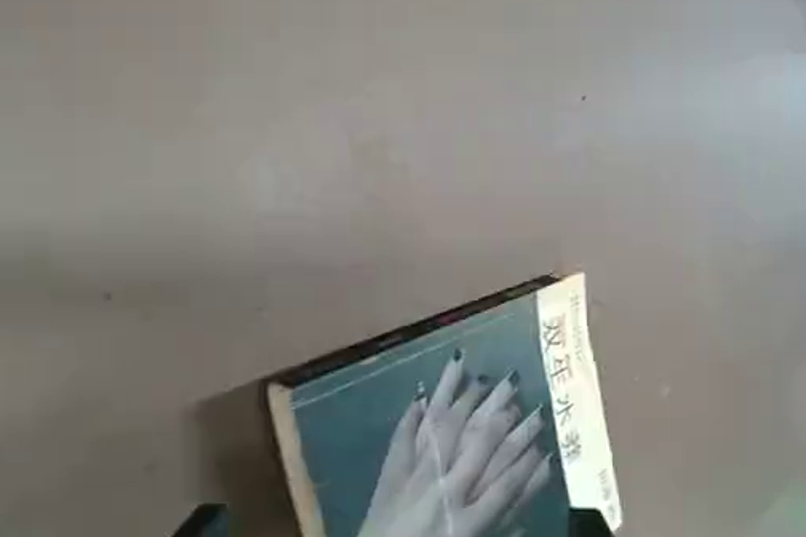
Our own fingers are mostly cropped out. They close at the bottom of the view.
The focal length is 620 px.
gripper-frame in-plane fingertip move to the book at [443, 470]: 10 mm to the right, 34 mm down
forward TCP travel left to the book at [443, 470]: 122 mm
